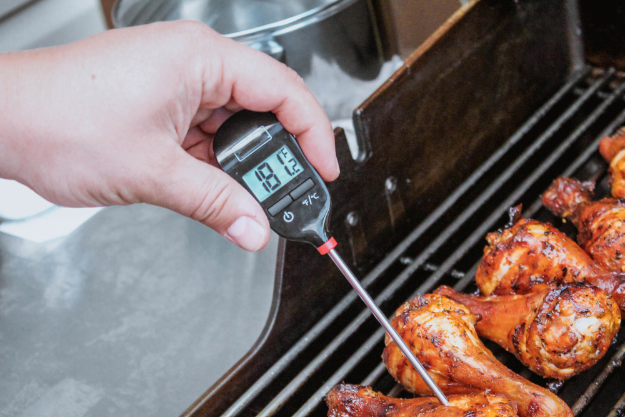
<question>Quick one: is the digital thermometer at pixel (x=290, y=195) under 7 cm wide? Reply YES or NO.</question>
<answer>YES</answer>
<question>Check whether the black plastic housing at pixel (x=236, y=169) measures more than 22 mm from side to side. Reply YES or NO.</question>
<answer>YES</answer>
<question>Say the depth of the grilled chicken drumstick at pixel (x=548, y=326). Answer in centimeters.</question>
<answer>44.8 cm</answer>
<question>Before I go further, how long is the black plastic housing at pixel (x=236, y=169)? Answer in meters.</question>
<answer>0.084 m</answer>
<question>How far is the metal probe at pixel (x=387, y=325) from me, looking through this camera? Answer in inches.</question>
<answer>17.2 in</answer>
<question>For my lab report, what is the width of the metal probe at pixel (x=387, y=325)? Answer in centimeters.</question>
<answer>0.3 cm</answer>
